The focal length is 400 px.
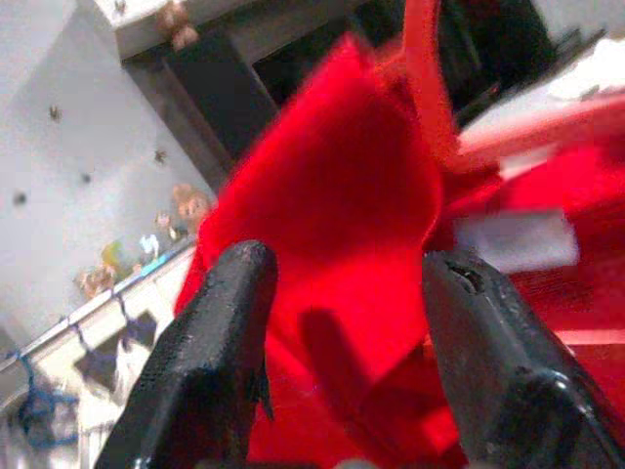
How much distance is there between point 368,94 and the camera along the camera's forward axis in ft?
0.29

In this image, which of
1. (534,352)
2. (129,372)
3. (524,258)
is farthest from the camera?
(129,372)

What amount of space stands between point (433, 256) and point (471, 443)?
40 mm

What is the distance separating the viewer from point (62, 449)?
0.66m

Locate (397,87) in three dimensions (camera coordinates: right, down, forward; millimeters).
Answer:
(18, -32, 86)

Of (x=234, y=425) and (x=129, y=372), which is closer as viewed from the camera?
(x=234, y=425)

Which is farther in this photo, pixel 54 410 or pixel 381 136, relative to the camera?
pixel 54 410

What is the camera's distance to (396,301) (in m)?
0.11

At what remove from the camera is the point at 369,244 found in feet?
0.35

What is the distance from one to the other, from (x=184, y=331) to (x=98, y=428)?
0.62m

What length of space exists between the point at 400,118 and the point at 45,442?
832 mm

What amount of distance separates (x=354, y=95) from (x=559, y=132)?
0.04m

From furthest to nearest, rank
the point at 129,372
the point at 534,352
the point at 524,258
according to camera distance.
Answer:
the point at 129,372
the point at 524,258
the point at 534,352

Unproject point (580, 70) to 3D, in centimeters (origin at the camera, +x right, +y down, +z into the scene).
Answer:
(57.0, -34.6, 83.5)

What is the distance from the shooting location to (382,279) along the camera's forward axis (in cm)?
10.8

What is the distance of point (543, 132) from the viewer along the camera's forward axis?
0.07m

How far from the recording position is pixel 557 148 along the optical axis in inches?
2.94

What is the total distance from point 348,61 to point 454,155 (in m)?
0.03

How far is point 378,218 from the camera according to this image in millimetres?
102

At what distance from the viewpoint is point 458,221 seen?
9.8 cm

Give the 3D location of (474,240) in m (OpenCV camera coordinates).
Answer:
(0.039, 0.002, 0.096)

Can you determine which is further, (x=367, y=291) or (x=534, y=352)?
(x=367, y=291)
